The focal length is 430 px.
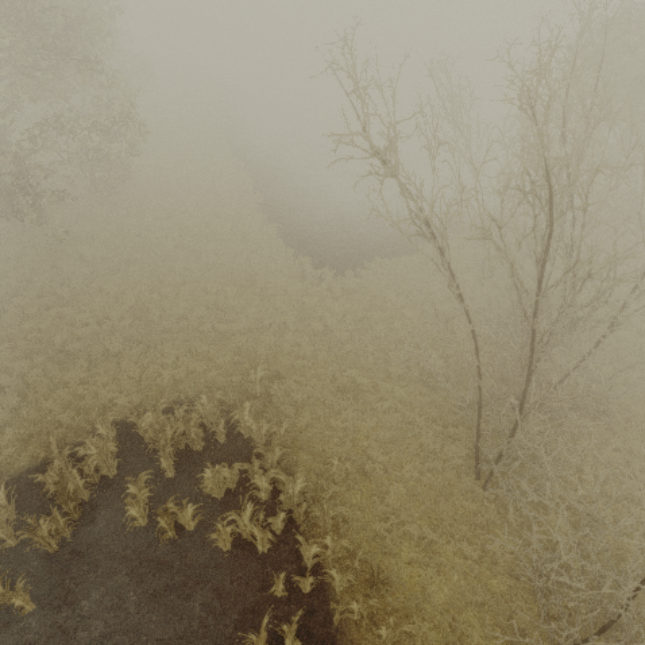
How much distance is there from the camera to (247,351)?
55.5 ft

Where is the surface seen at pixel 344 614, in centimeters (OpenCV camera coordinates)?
(49, 680, 1054)

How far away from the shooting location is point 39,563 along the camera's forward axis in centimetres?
1160

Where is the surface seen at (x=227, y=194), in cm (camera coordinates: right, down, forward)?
(-625, -838, 2749)

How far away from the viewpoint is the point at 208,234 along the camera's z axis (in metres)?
23.9

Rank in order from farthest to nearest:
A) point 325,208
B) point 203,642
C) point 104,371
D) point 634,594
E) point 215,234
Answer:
1. point 325,208
2. point 215,234
3. point 104,371
4. point 203,642
5. point 634,594

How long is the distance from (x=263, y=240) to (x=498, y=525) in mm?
17225

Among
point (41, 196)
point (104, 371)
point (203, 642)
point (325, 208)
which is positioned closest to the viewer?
point (203, 642)

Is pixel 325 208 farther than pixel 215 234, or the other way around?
pixel 325 208

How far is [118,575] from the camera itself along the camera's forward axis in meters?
11.5

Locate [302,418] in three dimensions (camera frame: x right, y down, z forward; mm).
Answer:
(-694, 3216, 14780)

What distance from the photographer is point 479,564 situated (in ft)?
39.5

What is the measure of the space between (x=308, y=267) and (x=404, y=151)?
20161 millimetres

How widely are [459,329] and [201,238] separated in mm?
13981

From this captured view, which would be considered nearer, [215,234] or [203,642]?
[203,642]

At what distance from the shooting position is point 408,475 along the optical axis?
1376cm

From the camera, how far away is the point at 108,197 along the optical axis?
2660 centimetres

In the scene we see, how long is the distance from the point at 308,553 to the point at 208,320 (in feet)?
34.5

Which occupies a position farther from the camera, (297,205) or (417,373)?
(297,205)

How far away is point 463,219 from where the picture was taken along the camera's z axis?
88.7 ft

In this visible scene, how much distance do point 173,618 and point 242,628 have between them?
172cm

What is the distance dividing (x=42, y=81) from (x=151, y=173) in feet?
42.8
